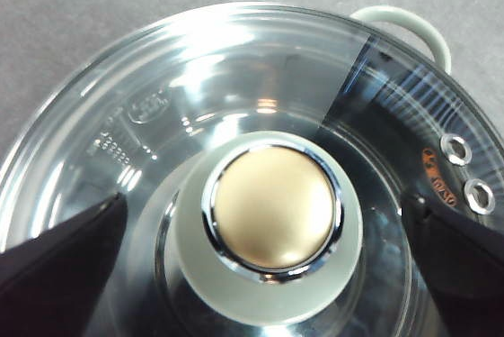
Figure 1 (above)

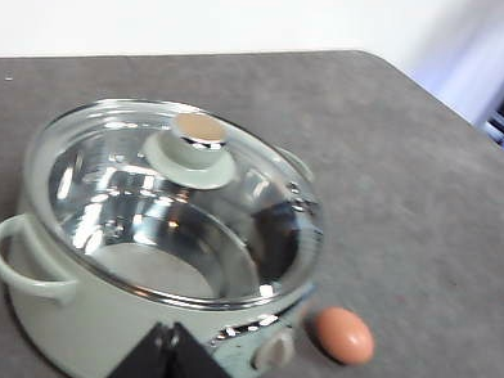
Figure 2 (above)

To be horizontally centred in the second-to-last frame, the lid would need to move left.
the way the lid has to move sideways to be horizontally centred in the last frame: right.
